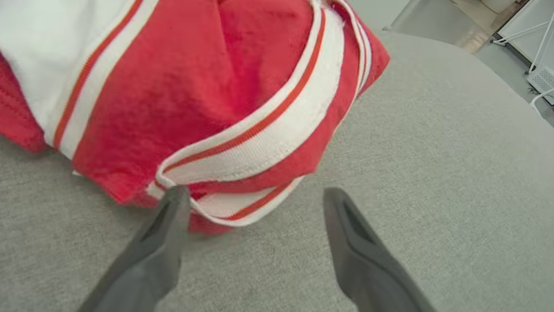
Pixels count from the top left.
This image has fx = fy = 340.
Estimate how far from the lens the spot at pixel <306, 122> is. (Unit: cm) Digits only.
14.3
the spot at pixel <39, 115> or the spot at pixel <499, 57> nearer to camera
spot at pixel <39, 115>
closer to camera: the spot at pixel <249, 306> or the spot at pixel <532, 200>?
spot at pixel <249, 306>
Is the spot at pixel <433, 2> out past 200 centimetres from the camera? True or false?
true
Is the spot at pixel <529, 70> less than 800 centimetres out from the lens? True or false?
true
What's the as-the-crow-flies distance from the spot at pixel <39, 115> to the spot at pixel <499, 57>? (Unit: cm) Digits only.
367.9
